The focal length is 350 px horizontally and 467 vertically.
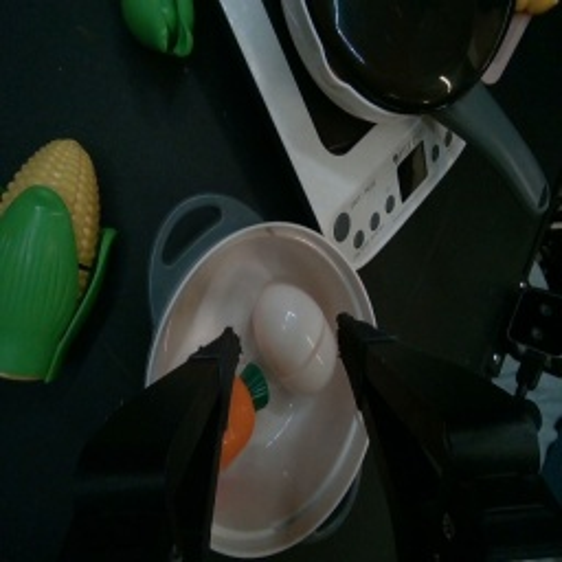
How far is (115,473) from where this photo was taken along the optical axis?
0.225 ft

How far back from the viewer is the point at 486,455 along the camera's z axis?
0.235 ft

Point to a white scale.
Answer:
(396, 167)

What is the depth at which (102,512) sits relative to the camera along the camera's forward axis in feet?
0.223

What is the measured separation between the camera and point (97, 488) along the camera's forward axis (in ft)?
0.223

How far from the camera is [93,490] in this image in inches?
2.68

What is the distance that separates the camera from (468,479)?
0.072m

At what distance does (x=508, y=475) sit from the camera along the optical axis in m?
0.072

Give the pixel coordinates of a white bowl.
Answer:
[299, 495]

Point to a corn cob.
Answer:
(51, 242)

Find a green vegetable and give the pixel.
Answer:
(156,18)

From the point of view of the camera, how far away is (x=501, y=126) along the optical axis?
20.9 cm
